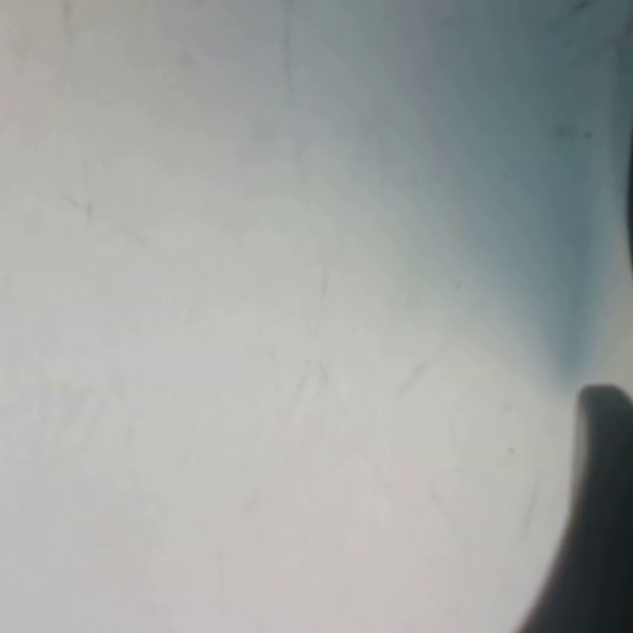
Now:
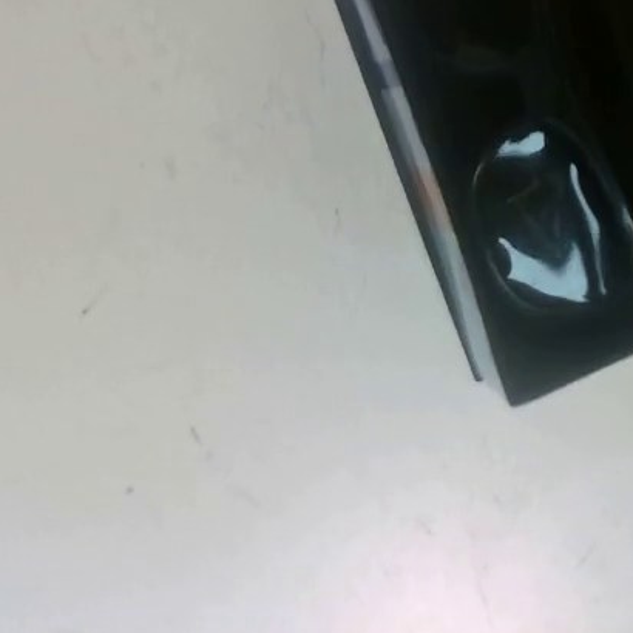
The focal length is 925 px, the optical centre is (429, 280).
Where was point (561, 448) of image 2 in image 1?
out of view
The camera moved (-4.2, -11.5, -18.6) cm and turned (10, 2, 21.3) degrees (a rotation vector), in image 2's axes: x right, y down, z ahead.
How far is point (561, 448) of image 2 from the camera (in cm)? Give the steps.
In image 1: out of view, so can't triangulate
Estimated depth ≈ 29.7 cm
